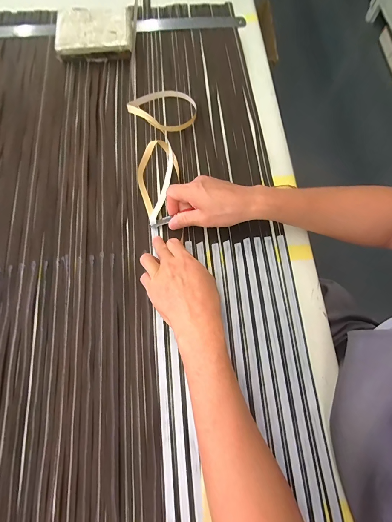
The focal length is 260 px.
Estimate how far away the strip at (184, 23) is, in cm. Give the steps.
Opposite edges: (136, 26), (246, 20)
Physical size ≈ 22.5 cm
Size in the image = √((246 - 136)² + (26 - 20)²) = 110 px
Distance = focal length · physical size / size in the image = 260 · 22.5 / 110 = 53.2 cm
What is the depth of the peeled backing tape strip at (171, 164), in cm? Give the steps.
Opposite edges: (145, 95), (162, 225)
Physical size ≈ 21.0 cm
Size in the image = √((162 - 145)² + (225 - 95)²) = 131 px
Distance = focal length · physical size / size in the image = 260 · 21.0 / 131 = 41.7 cm
